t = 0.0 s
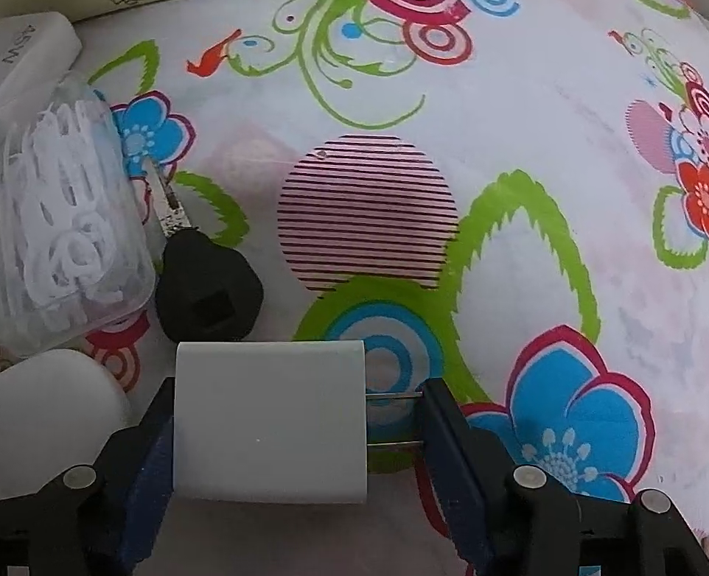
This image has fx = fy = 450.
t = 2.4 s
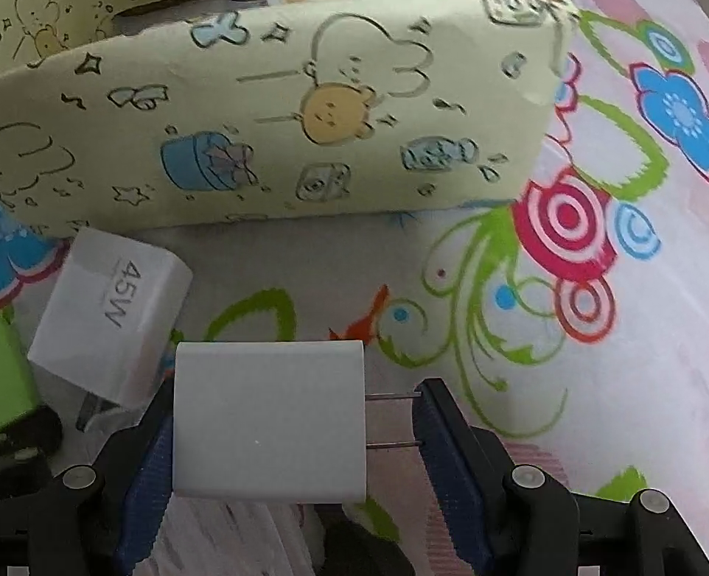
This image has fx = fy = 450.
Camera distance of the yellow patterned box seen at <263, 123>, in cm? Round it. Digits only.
11
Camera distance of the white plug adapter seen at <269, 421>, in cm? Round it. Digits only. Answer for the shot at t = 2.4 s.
10
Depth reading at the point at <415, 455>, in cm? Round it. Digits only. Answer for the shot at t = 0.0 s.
12
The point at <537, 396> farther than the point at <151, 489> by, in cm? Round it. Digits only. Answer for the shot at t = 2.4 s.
8
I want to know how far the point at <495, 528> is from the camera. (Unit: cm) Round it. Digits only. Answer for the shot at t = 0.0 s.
6
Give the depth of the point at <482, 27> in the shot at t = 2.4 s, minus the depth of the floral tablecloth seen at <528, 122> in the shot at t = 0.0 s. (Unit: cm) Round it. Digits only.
-7
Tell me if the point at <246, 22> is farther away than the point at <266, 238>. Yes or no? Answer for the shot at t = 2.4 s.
No.
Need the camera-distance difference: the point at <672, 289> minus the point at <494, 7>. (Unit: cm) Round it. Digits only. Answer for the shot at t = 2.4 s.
8
